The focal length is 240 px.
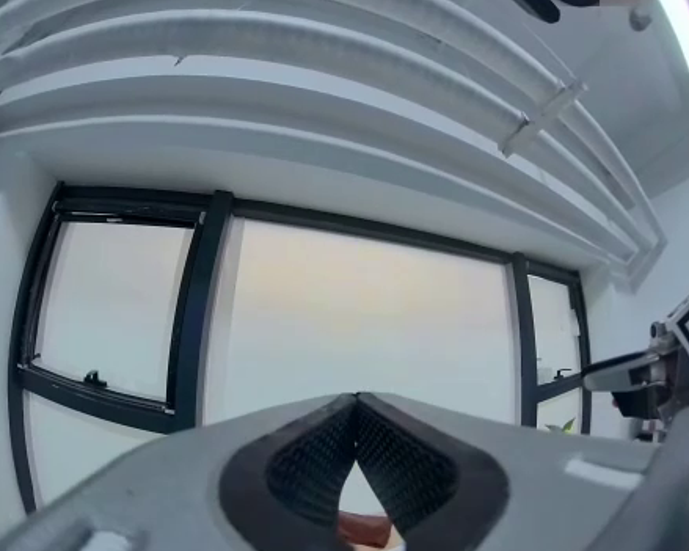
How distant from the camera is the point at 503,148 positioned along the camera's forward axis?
30.62 inches

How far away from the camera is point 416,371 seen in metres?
0.988

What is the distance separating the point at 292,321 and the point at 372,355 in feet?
1.186

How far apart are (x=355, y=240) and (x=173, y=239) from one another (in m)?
0.781

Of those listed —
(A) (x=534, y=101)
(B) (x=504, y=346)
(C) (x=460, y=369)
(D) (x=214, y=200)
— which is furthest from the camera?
(B) (x=504, y=346)

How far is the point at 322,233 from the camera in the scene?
106.1 centimetres

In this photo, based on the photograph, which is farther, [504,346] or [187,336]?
[504,346]

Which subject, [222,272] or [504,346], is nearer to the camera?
[222,272]

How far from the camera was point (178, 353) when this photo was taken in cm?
70.4

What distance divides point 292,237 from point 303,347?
46.7 cm

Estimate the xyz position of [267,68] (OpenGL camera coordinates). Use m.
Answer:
(-0.245, 0.646, -0.592)

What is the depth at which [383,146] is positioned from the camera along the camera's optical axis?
0.859 metres

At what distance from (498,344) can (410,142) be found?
1.136 meters

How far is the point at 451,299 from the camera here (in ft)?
3.750

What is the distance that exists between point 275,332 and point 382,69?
3.180 feet

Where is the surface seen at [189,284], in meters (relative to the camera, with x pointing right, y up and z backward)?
(-0.560, -0.031, -0.777)

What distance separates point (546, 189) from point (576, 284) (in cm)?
108.0

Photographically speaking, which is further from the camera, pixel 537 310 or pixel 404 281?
pixel 537 310

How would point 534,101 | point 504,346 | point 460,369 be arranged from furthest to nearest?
point 504,346
point 460,369
point 534,101

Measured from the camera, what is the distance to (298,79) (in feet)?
2.117

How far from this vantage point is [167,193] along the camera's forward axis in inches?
33.13

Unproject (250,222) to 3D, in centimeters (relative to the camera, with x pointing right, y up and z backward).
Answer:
(-40.9, 23.3, -98.9)

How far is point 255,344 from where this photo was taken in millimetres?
861
